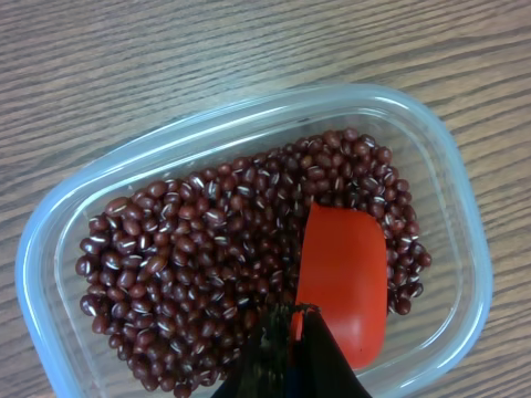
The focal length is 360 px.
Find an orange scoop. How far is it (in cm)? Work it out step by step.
Position in the image: (342, 271)
Edges: (298, 282), (386, 292)
Apparent size = sqrt((386 - 298)**2 + (292 - 282)**2) = 89 px
True size ~ 3.1 cm
Distance from the camera = focal length * true size / apparent size = 360 * 3.1 / 89 = 12.5 cm
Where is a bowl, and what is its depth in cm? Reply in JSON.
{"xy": [374, 106], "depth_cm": 12.6}
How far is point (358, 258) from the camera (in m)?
0.123
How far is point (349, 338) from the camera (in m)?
0.117
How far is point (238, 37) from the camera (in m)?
0.189
